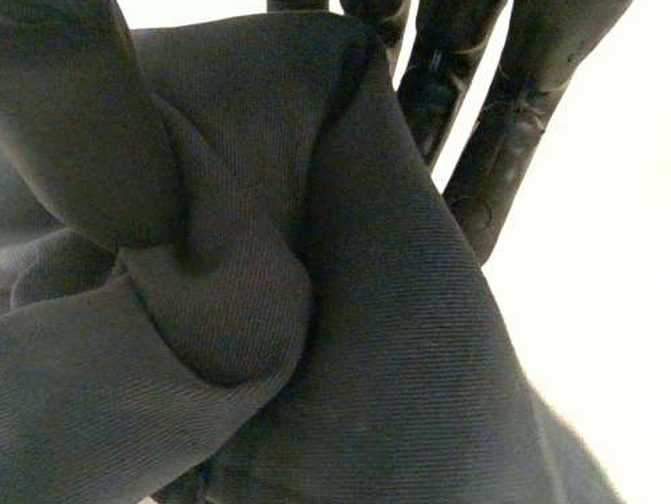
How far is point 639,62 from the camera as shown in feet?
1.980

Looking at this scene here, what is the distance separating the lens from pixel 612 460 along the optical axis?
0.599 metres

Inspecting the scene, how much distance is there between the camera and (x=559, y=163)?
2.101 ft

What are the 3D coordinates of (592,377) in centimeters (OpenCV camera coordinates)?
(29.0, 14.2, 61.4)

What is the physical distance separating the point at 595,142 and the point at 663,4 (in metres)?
0.155

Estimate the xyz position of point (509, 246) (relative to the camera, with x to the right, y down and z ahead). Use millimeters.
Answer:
(213, -7, 665)

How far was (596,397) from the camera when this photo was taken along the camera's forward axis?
0.610m

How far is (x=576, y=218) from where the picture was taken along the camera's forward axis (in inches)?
24.74

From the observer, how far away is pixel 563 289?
0.632 metres

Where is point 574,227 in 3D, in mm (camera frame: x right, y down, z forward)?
(275, -28, 630)

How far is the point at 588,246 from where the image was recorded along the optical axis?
62.1 centimetres

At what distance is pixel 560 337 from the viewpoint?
0.631m

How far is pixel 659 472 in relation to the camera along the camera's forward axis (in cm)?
57.9
